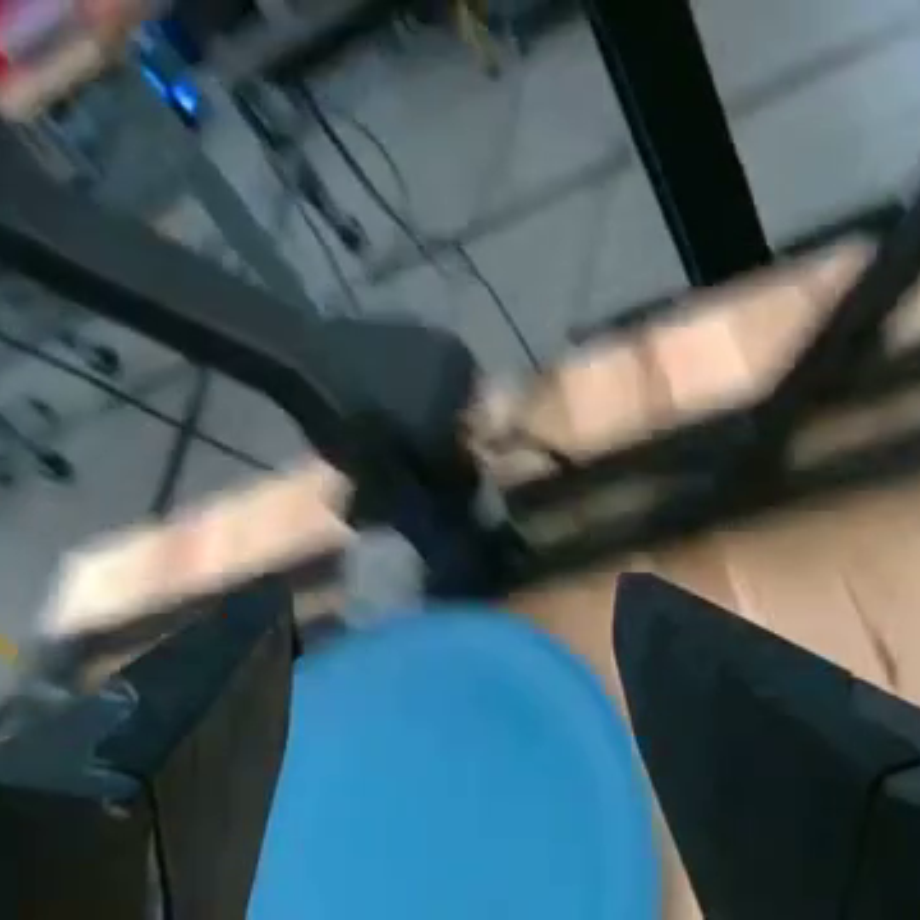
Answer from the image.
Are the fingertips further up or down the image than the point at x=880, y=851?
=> up
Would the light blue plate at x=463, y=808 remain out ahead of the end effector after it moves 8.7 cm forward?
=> yes
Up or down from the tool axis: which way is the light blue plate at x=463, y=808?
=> down
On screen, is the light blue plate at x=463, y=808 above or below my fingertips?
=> below
